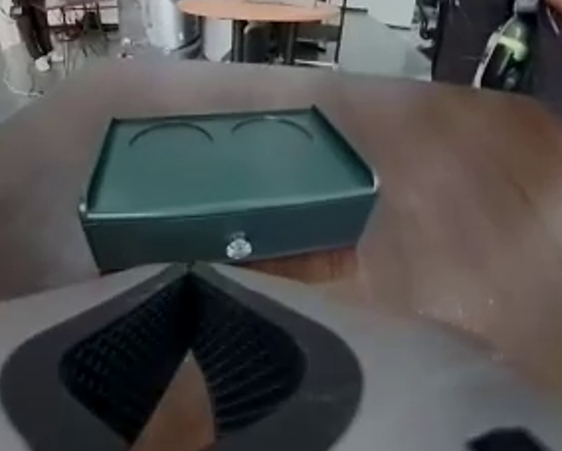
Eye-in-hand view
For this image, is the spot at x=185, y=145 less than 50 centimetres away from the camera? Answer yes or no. yes
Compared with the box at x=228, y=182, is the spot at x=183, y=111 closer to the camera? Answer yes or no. no
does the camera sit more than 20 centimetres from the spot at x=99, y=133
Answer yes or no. yes
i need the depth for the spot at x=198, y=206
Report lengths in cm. ~23.0 centimetres
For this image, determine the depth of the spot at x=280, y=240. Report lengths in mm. ~276 millimetres
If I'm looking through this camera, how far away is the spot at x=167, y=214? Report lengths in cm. ~22.1 centimetres
